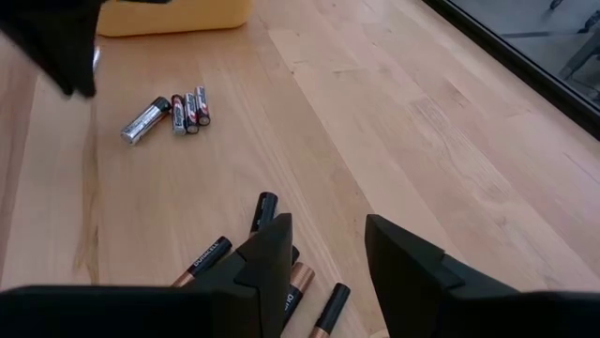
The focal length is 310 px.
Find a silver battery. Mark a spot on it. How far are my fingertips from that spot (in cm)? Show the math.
Where the fingertips would meet: at (331, 224), depth ≈ 10.9 cm
Silver battery: at (145, 120), depth ≈ 24.7 cm
Ahead = object depth − fingertip depth = 24.7 − 10.9 = 13.8 cm
Right of the fingertips ≈ -13.7 cm
Down from the fingertips ≈ -6.0 cm
Total distance = √(ahead² + right² + down²) = √(13.8² + (-13.7)² + (-6.0)²) = 20.4 cm
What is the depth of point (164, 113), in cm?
25.9
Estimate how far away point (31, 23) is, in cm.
17.8
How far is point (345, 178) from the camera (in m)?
0.247
